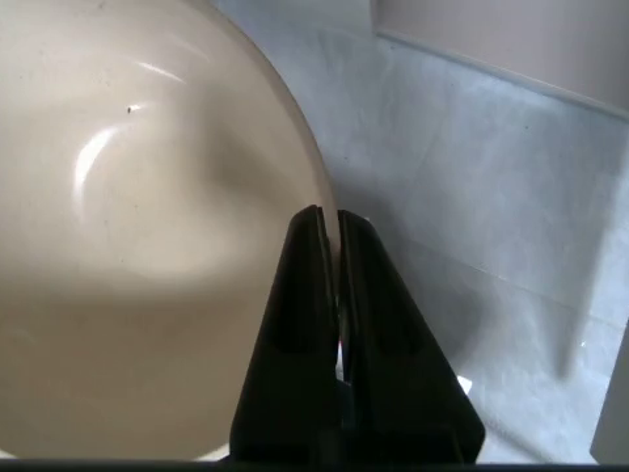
[request] Depth of the spot at pixel x=15, y=190 from the viewer?
[reply] That's 0.159 m.
[request] Estimate how far from the lens the spot at pixel x=75, y=312 is.
[reply] I'd say 0.166 m.
[request] what is distance between the spot at pixel x=143, y=358 and the spot at pixel x=603, y=352
[reply] Just about 0.689 m.
[request] What's the distance from my viewpoint to the spot at pixel x=603, y=352?
[reply] Maybe 0.636 m.
[request] Is it the case that the spot at pixel x=615, y=106 is closer to the camera than the spot at pixel x=143, y=358? True or false?
[reply] False
[request] Less than 0.2 m between the lens and the spot at pixel x=164, y=60? True or false?
[reply] True
